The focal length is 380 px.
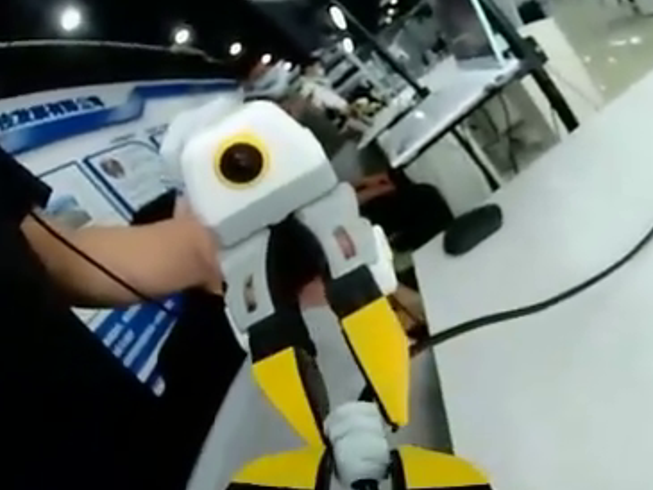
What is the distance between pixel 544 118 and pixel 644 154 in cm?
168.8

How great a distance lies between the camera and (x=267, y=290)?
0.17 m

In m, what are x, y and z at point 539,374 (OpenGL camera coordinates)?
(0.175, -0.106, -0.264)

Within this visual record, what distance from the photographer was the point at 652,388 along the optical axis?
170mm

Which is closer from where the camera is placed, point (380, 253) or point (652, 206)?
point (380, 253)

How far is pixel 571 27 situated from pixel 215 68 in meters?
4.28

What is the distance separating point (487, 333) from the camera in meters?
0.35

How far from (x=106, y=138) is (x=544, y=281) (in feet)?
7.23

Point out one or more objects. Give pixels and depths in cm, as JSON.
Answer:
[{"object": "gland", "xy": [358, 440], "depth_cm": 10.9}]

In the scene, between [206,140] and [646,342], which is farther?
[646,342]

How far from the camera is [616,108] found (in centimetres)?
45.3

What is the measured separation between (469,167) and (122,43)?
2552mm

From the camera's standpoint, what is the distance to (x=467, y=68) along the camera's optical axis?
700mm

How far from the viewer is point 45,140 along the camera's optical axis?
1.47 meters

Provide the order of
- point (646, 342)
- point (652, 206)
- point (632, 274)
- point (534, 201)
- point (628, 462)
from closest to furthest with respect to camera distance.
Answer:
point (628, 462), point (646, 342), point (632, 274), point (652, 206), point (534, 201)

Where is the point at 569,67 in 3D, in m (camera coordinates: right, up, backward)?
(1.255, 0.963, -1.531)

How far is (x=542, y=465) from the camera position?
0.20 metres

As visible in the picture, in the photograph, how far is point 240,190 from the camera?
18.1cm
